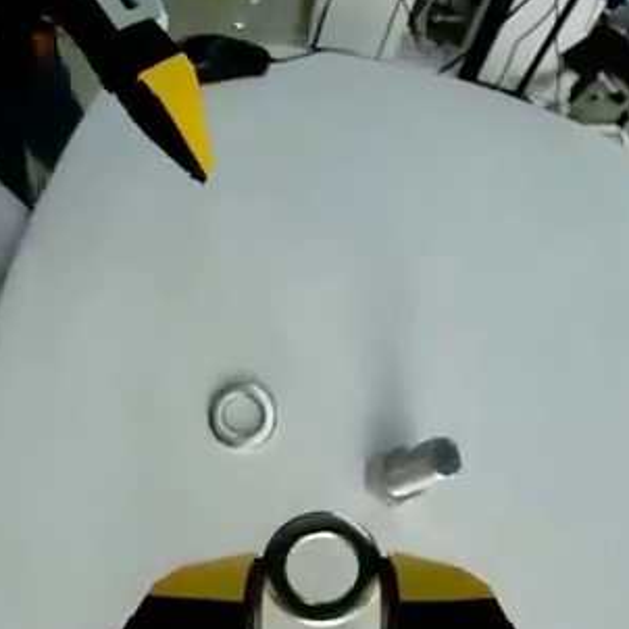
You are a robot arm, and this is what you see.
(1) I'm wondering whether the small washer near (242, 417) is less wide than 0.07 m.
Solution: yes
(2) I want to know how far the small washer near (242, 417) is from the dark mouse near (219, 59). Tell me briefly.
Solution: Close to 0.319 m.
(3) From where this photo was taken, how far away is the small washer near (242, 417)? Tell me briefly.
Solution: I'd say 0.234 m.
